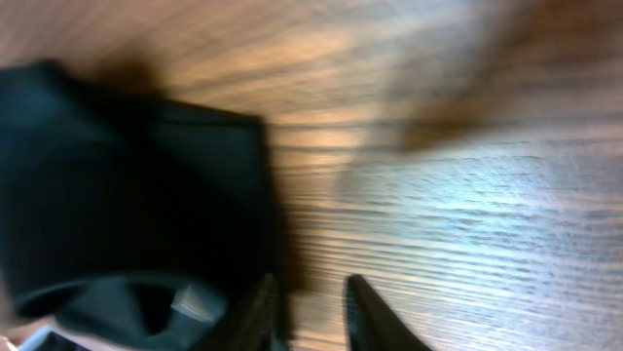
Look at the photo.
the spot at pixel x=401, y=250 depth beyond the spot at pixel x=576, y=262: 2.9 centimeters
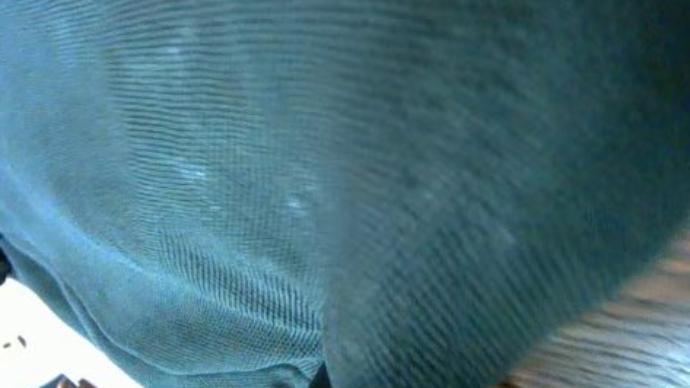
the spot at pixel x=181, y=85 depth beyond the spot at pixel x=390, y=75: 3.7 centimeters
